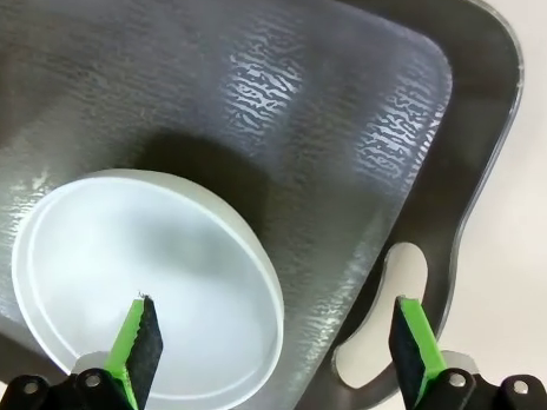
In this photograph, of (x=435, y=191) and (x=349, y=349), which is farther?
(x=349, y=349)

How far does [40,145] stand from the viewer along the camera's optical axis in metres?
0.192

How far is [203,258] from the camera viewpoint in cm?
18.3

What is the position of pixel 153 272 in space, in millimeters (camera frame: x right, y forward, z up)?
(-55, 191, -31)

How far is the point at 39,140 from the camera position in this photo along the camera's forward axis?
0.627 feet

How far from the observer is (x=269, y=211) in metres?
0.193

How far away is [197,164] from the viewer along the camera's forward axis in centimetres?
18.8

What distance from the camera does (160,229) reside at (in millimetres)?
182

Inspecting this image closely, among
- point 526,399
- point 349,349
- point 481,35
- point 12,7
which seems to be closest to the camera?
point 526,399

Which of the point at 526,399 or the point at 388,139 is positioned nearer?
the point at 526,399

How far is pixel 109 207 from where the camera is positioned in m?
0.172

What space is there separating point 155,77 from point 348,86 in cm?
8.3

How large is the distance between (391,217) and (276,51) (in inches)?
3.49

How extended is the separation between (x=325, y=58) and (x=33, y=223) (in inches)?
5.27

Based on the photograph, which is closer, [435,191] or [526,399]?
[526,399]

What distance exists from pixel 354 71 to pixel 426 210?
6.6cm

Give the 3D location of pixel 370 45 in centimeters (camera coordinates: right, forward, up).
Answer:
(4.0, 16.3, 6.5)

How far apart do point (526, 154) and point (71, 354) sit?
231 mm

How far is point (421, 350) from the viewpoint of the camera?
0.108 meters

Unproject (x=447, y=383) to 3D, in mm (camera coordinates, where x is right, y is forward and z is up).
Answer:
(43, 93, -44)

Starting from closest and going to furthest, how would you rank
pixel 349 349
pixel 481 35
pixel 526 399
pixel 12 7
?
pixel 526 399 < pixel 481 35 < pixel 12 7 < pixel 349 349

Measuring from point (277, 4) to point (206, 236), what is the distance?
0.101 meters

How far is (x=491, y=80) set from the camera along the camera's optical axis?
5.80 inches
